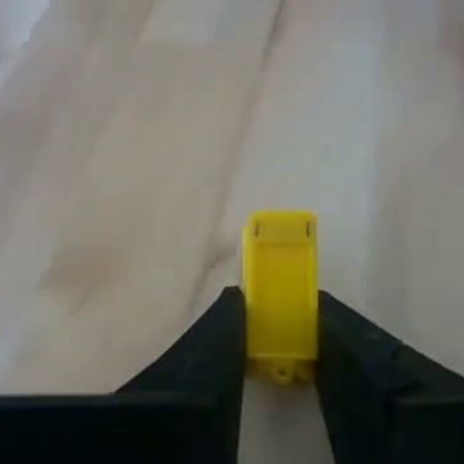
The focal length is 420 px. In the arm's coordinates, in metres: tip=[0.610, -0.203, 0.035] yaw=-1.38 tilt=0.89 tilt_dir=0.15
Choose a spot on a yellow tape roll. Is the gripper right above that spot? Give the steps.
Yellow tape roll: at (281, 299)
Spot straight below the gripper: (278, 308)
Gap right in the picture: about -0.002 m
Gap up in the picture: about -0.003 m
Picture right, in the arm's axes = (cos(yaw), sin(yaw)) = (cos(-1.38), sin(-1.38)) = (0.190, -0.982)
Picture up, in the arm's axes = (-sin(yaw), cos(yaw)) = (0.982, 0.190)
Move = gap right * picture right + gap up * picture up = -0.002 * (0.190, -0.982) + (-0.003) * (0.982, 0.190) = (-0.003, 0.001) m
Target = tip + move = (0.610, -0.203) + (-0.003, 0.001) = (0.607, -0.202) m
Length of the move = sqrt((-0.003)^2 + 0.001^2) = 0.003 m
Lined up (within 0.02 m)? 0.003 < 0.02, so yes
